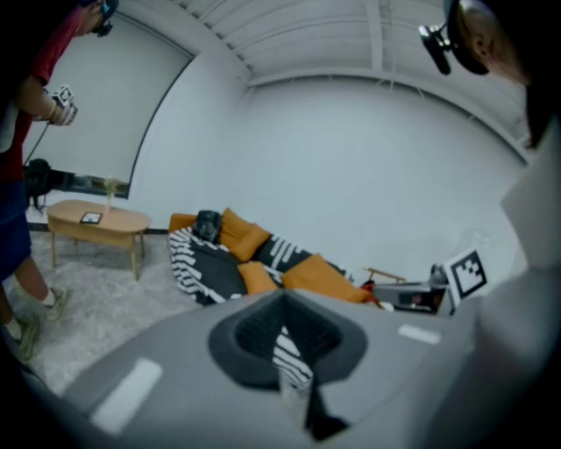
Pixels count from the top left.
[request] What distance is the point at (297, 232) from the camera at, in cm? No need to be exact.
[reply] 120 centimeters
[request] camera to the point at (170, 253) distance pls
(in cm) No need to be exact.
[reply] 101 centimeters
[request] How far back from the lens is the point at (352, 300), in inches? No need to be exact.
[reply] 25 inches
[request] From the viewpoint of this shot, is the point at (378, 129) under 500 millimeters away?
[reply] No
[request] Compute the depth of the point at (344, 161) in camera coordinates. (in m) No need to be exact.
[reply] 1.05 meters
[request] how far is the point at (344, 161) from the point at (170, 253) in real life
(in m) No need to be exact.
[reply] 1.81 meters
